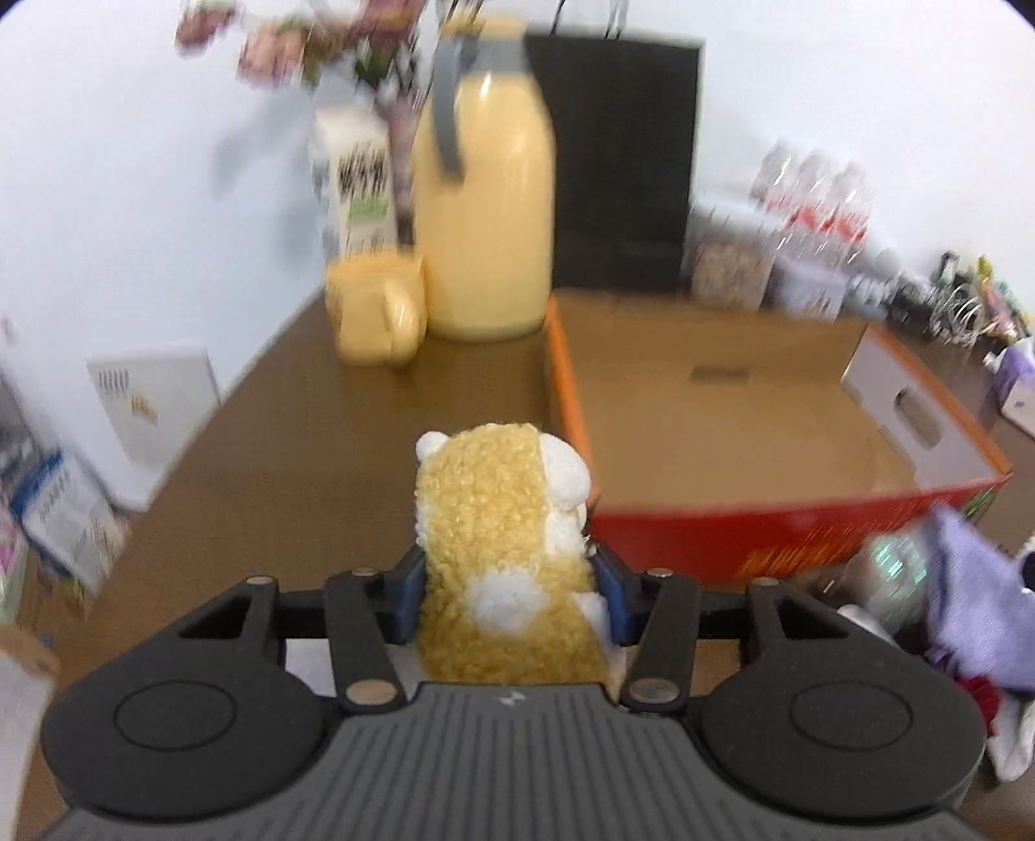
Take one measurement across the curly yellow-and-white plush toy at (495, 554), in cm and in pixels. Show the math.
Physical span ~ 4.4 cm
Edges: (425, 555), (587, 553)
Span in the image = sqrt((587 - 425)**2 + (555 - 553)**2) = 162 px
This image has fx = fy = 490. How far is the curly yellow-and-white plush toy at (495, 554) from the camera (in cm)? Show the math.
Depth = focal length * physical span / span in the image = 490 * 4.4 / 162 = 13.3 cm
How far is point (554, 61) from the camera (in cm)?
42.1
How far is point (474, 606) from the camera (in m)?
0.114
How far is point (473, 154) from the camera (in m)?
0.361
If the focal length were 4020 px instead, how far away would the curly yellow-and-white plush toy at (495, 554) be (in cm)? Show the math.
Depth = focal length * physical span / span in the image = 4020 * 4.4 / 162 = 109.2 cm
